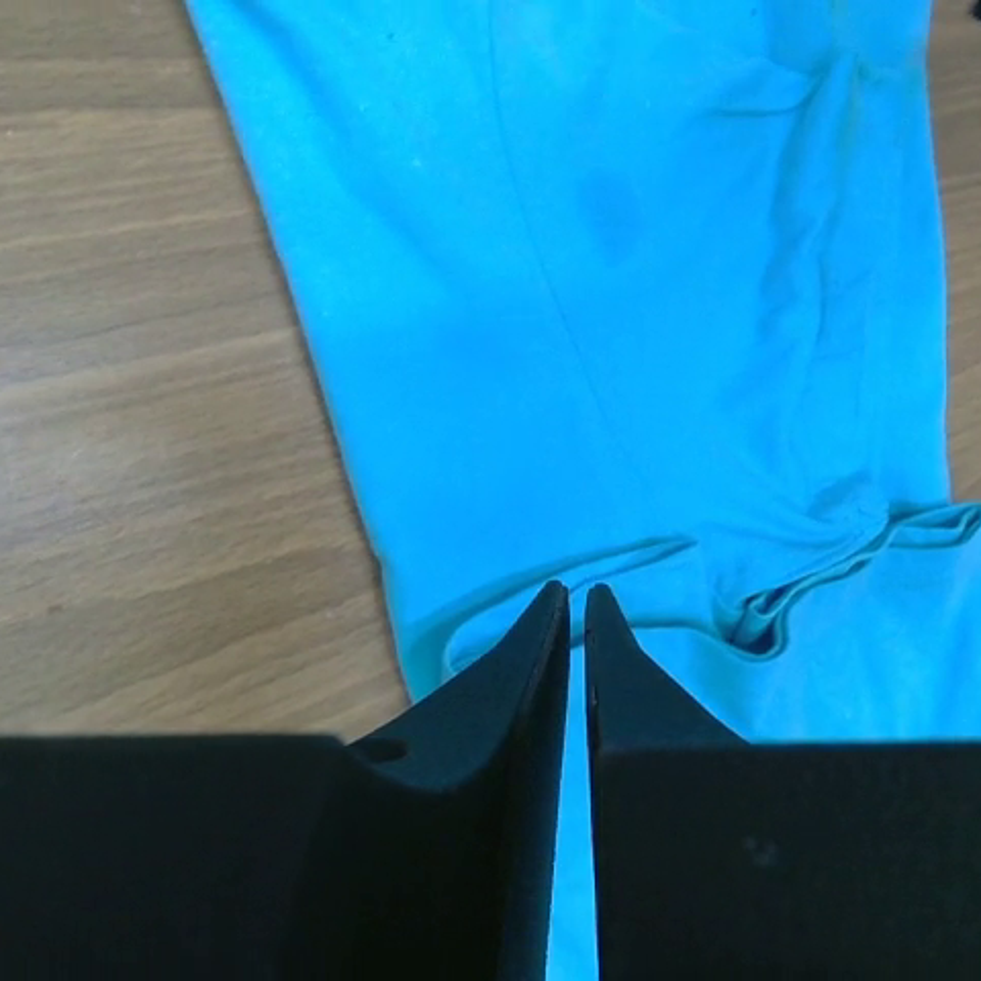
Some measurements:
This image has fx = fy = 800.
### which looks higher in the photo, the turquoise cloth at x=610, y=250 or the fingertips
the turquoise cloth at x=610, y=250

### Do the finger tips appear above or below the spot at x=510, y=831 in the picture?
above

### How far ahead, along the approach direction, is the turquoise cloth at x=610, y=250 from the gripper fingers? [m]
0.127 metres

